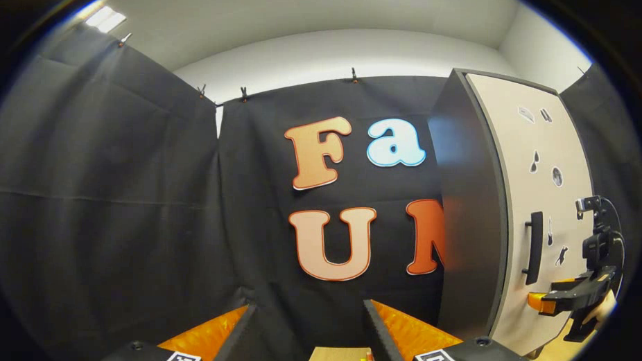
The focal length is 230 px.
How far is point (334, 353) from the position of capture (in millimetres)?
619

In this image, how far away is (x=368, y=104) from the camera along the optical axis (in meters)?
0.921

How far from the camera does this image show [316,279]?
2.477 ft

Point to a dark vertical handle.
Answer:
(534, 246)

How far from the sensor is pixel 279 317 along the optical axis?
74.2 centimetres

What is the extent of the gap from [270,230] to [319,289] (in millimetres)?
333

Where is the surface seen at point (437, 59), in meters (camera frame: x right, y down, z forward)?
(0.804, -0.973, 1.149)

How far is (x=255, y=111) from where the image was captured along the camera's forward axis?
991 millimetres

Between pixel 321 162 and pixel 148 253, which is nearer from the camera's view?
pixel 148 253

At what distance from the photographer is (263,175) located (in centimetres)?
90.0

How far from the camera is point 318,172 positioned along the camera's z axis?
2.795ft

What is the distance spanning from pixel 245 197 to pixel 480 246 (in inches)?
32.07

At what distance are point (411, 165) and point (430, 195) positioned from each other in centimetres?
14.5

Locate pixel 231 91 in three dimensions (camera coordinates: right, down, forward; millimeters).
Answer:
(-474, -563, 1050)

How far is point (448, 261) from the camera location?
53.8 cm

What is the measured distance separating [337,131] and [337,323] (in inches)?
34.73

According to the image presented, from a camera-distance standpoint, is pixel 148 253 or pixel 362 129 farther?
pixel 362 129

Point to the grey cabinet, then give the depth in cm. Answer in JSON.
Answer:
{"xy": [469, 229], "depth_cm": 41.8}
